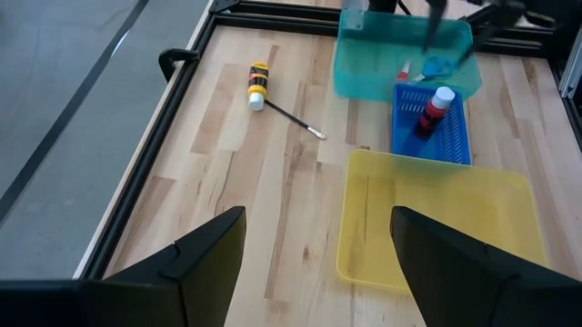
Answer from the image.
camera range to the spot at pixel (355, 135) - 52.4 cm
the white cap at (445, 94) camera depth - 44.1 cm
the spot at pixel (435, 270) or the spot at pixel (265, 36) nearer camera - The spot at pixel (435, 270)
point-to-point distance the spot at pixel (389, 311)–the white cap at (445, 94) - 32.1 cm
